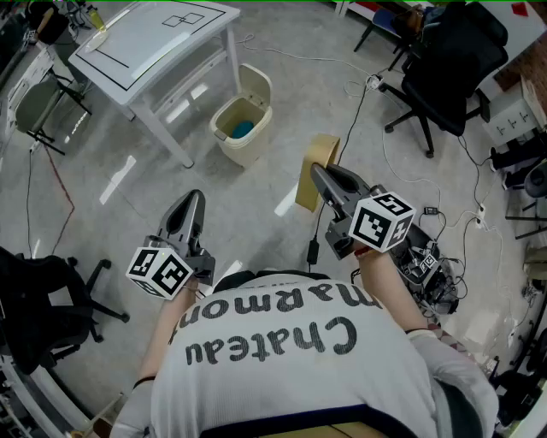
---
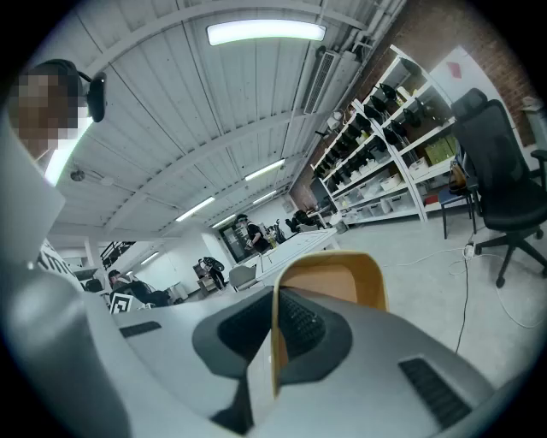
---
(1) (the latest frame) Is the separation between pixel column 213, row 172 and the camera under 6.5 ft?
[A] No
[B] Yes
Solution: A
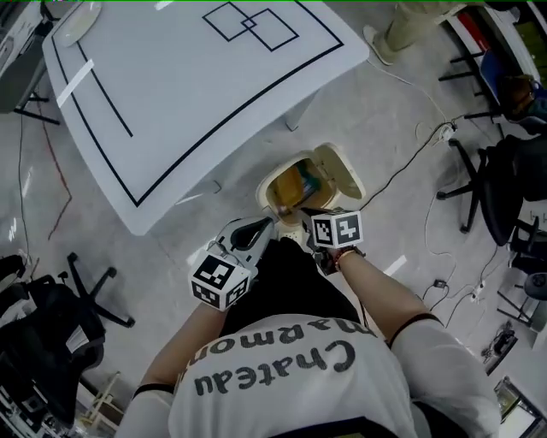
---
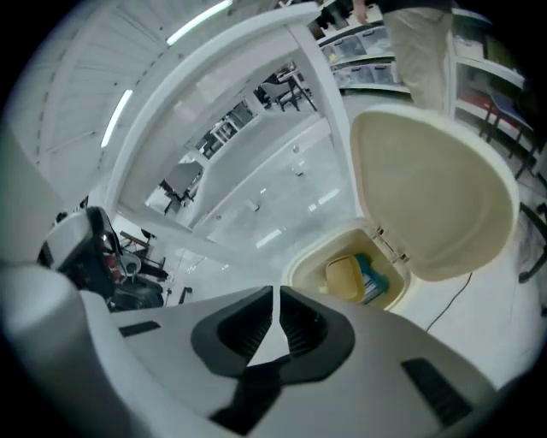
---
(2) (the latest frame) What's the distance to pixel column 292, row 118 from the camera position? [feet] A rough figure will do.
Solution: 1 ft
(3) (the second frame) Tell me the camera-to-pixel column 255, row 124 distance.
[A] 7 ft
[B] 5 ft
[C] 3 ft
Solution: A
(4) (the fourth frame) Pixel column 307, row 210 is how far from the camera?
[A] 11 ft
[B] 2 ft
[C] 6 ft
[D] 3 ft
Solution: D
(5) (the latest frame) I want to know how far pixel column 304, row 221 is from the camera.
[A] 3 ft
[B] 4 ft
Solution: A
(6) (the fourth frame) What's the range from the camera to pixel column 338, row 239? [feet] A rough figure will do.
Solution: 1 ft
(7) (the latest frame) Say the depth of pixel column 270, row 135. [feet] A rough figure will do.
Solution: 1 ft
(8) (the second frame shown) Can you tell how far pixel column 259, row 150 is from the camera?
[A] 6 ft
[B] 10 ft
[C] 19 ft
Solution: B
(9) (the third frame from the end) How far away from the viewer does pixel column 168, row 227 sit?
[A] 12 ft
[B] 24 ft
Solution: A
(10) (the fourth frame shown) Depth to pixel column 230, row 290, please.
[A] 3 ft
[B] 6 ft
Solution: A
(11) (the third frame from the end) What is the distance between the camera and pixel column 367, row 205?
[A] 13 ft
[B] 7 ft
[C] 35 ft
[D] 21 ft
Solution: B
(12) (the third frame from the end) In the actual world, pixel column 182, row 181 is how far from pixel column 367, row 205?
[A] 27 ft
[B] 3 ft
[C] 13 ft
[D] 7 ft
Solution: C
